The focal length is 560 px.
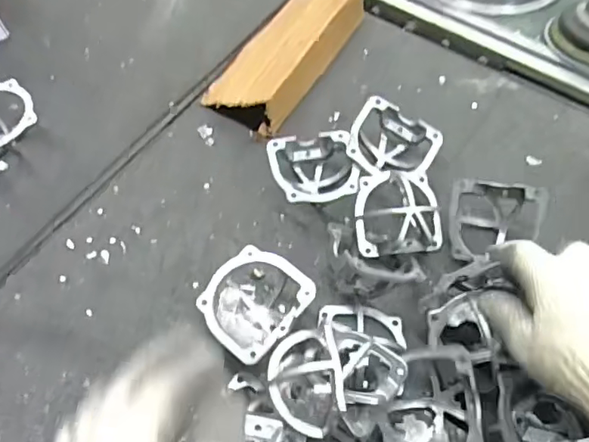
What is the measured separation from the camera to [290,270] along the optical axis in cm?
47.2

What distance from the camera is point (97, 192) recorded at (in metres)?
0.578

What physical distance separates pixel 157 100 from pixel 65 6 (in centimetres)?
22.5

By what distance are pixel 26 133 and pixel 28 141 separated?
10mm

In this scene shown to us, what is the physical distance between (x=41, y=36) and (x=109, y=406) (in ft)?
1.826

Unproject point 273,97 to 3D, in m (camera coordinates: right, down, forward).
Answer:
(-0.022, -0.127, 0.572)

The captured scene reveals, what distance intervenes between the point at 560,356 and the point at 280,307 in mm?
245

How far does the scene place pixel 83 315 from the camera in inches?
20.32

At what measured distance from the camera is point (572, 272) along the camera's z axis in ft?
1.253

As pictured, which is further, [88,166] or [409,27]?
[409,27]

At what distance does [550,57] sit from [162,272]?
49.0 centimetres

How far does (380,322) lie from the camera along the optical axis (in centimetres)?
48.7

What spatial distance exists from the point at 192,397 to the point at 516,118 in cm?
46.3

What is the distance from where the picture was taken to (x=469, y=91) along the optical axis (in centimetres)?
61.9

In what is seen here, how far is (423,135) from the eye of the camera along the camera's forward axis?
0.552 meters

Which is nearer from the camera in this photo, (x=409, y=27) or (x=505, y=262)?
(x=505, y=262)

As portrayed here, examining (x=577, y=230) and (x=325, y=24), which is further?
(x=325, y=24)

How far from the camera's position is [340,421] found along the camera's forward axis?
401 millimetres

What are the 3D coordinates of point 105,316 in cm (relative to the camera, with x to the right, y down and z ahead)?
(-17.2, 8.7, 51.3)

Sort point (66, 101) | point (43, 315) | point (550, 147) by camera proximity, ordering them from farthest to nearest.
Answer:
point (66, 101) > point (550, 147) > point (43, 315)

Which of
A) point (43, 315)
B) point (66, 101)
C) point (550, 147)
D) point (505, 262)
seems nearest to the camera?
point (505, 262)

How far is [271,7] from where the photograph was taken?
0.694 m

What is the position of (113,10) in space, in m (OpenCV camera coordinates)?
(-0.232, -0.268, 0.721)
